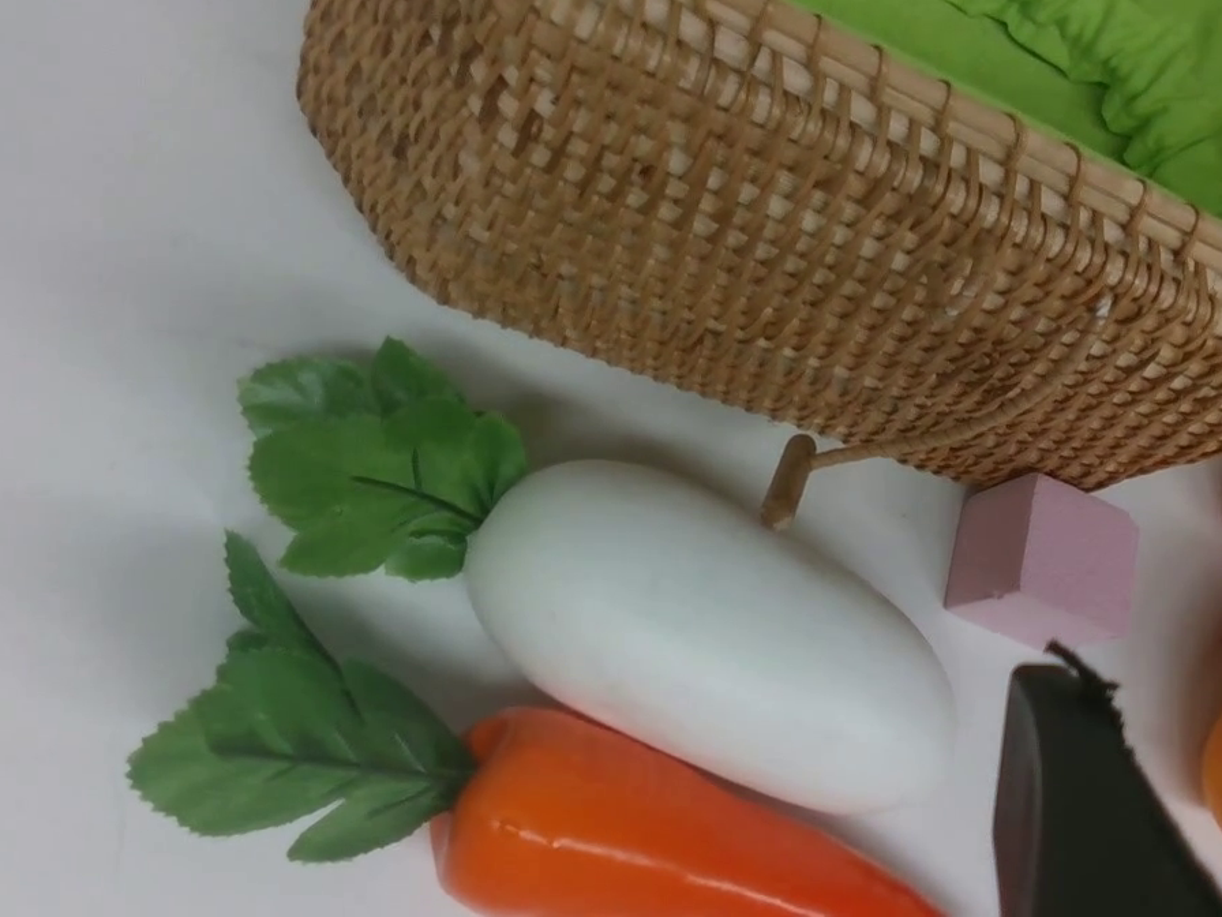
Prompt: Turn the image a quarter turn counterclockwise. Which of the pink cube at [1038, 584] or the carrot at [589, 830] would then be further right?
Response: the carrot

Prompt: A graduated filter darkens the photo progressively toward its top edge. Which of the carrot or the white radish gets darkened more?
Response: the white radish

Prompt: If x were measured leftward from the right edge, which of the pink cube at [1038, 584] and the image centre would have the higher x, the object or the centre?
Response: the centre

Prompt: A mislabeled point sits on the pink cube at [1038, 584] although it was supposed to mark the white radish. Is the mistake an offset to the left or right?
Response: right

